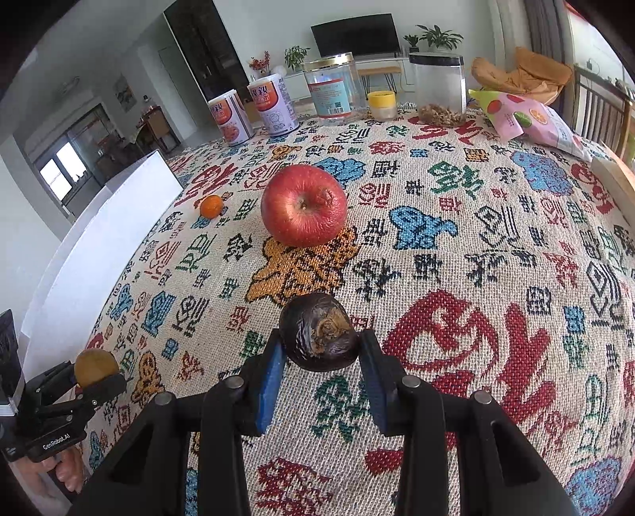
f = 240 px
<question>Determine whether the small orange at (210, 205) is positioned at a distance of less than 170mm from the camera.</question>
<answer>no</answer>
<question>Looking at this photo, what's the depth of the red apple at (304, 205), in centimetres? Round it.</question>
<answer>approx. 17cm</answer>
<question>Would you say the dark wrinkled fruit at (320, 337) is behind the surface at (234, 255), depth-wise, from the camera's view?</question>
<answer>no</answer>
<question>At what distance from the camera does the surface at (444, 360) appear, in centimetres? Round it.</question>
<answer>approx. 12cm</answer>
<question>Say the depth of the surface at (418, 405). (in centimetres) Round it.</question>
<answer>approx. 6cm</answer>
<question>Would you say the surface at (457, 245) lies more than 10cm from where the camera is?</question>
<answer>yes</answer>
